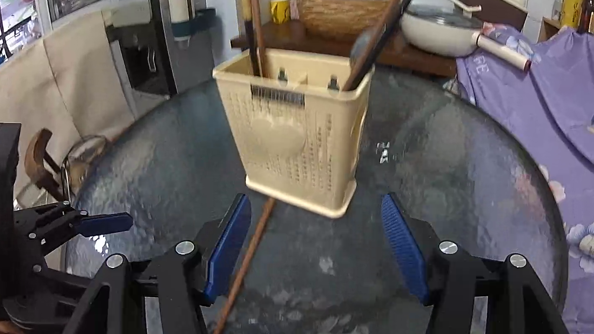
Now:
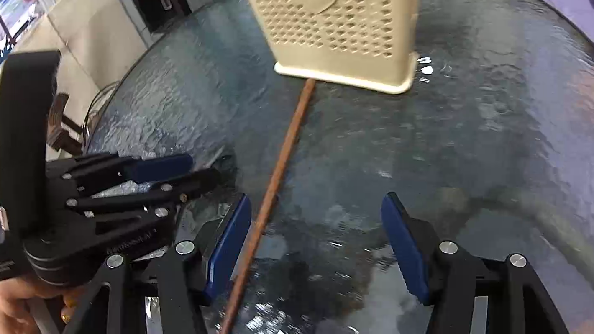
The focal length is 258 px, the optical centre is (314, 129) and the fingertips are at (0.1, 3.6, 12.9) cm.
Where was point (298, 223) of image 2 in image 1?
[263, 298]
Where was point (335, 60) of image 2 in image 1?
[291, 187]
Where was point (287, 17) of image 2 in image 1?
[259, 153]
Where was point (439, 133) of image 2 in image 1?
[372, 242]
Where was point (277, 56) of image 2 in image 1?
[247, 172]
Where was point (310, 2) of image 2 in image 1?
[277, 149]
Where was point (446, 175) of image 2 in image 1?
[376, 275]
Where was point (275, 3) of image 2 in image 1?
[251, 143]
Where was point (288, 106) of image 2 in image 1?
[254, 213]
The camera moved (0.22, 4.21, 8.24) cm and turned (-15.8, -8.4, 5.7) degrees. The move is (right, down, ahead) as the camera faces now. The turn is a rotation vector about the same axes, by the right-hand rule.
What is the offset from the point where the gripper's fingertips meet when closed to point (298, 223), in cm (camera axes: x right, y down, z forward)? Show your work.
Same point in image 1: (263, 298)
Lens distortion: too large to triangulate
Depth by eye ≈ 15.7 cm
Right of the camera ≈ -1.0 cm
Down from the camera ≈ 6.0 cm
From the fingertips = (right, down, depth) − fingertips = (-1.0, 6.0, 15.7) − (0.1, 3.6, 12.9) = (-1.1, 2.4, 2.8) cm
Is that point where the fingertips would close? no
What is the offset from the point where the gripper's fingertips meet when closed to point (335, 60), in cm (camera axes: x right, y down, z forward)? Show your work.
Same point in image 1: (291, 187)
Lens distortion: small
Corrected for the turn = (291, 187) rotated by (15.8, 8.4, -5.7) degrees = (331, 115)
Shift in y = 115 − 60 = 55 px
Pixels from centre = 115 − 129 = -14 px
Depth = (focal length × move down − pixels from centre × move ahead) ÷ shift = (258 × 4.21 − (-14) × 8.24) ÷ 55 = (1086.18 − (-115.36)) ÷ 55 = 1201.54 ÷ 55 = 21.8 cm
Right of the camera ≈ 1.8 cm
Down from the camera ≈ -6.0 cm
From the fingertips = (right, down, depth) − fingertips = (1.8, -6.0, 21.8) − (0.1, 3.6, 12.9) = (1.7, -9.6, 8.9) cm
Is that point where the fingertips would close? no
